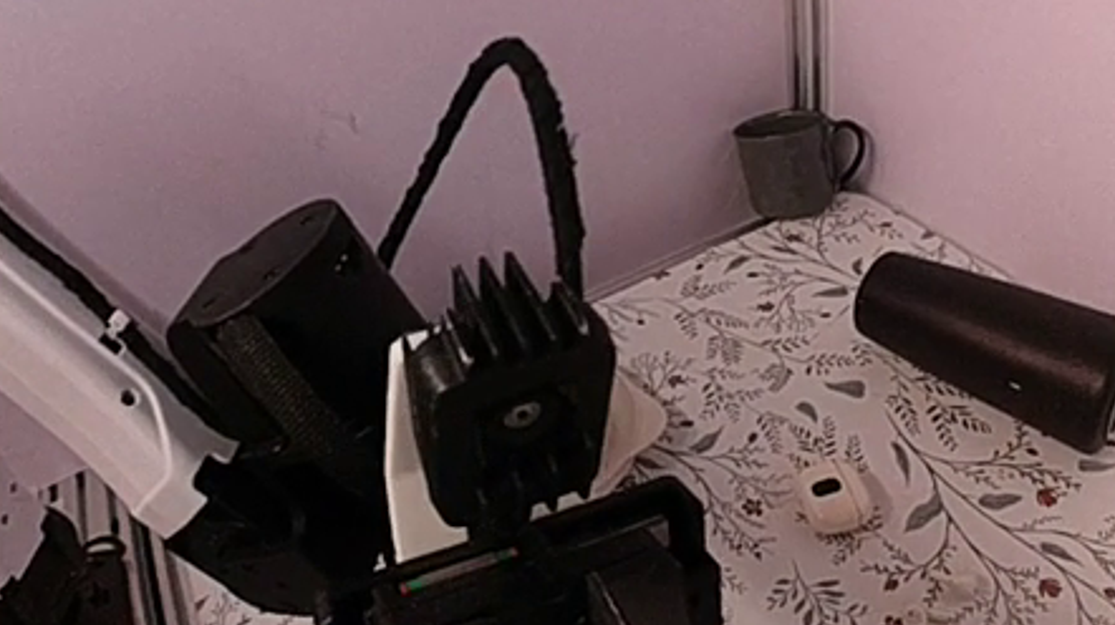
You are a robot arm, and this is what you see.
The small white case located at <838, 502> measures 4.4cm across.
Measured from the camera, the farther of the small white case located at <838, 502> and the grey mug located at <795, 162> is the grey mug.
The camera is separated from the black cylinder located at <1000, 344> by 55.6cm.
